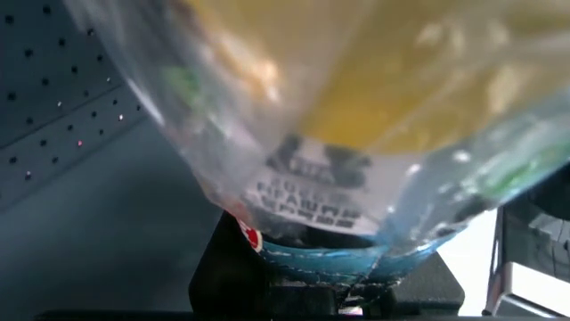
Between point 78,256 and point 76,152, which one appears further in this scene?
point 76,152

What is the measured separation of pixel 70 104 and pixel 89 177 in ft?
0.236

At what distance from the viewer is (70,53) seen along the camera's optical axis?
0.241 metres

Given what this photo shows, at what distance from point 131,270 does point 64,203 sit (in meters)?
0.099

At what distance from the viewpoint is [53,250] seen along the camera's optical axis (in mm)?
237

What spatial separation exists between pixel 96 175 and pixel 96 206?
38 millimetres

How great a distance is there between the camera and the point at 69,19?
228 mm

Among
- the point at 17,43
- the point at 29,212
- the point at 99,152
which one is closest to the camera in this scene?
the point at 17,43

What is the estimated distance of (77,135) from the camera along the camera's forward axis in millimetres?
283

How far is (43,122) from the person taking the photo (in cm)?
24.9

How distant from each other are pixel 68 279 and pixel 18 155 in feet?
0.372

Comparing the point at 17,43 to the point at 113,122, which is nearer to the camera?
the point at 17,43

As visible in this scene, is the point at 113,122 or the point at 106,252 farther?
the point at 113,122

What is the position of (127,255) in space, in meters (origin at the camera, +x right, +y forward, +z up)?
(-0.130, 0.238, -0.075)

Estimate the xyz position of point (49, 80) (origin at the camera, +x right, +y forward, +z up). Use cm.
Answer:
(-19.4, 23.7, 6.8)

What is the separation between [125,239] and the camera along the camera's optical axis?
0.815ft

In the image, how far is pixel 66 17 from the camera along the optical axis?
8.88 inches

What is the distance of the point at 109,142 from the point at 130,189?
7.2 centimetres

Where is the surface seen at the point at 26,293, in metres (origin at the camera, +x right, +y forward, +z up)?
(-0.195, 0.217, -0.098)

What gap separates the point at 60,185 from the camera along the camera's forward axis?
27.6 cm

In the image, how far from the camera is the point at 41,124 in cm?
24.8

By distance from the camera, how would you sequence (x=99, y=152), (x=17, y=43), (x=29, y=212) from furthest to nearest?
(x=99, y=152)
(x=29, y=212)
(x=17, y=43)

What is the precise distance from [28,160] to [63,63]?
0.090 m
